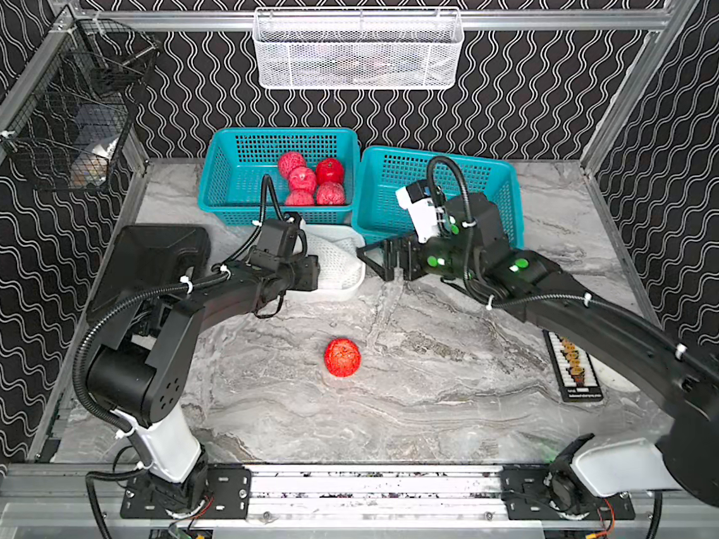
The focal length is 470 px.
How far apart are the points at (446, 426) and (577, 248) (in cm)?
51.0
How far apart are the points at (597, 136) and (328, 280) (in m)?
0.787
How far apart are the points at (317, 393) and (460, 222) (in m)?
0.453
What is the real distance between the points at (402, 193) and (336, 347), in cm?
31.9
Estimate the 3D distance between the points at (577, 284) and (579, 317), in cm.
5.6
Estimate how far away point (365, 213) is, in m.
1.086
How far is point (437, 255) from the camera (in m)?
0.685
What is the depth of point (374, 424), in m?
0.833
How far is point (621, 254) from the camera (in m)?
1.113
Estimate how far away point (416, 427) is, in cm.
82.8
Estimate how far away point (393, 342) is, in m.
0.926
